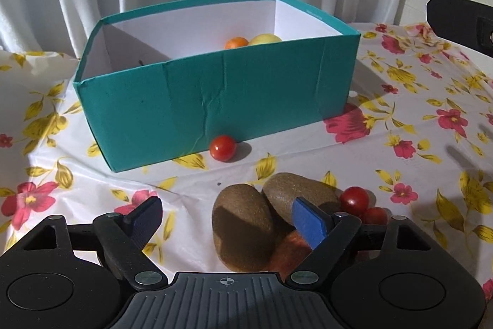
more remote of the teal box and the floral tablecloth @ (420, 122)	The floral tablecloth.
the cherry tomato physical width	3 cm.
the cherry tomato depth value	25 cm.
the cherry tomato @ (223, 147) ↔ the floral tablecloth distance	28 cm.
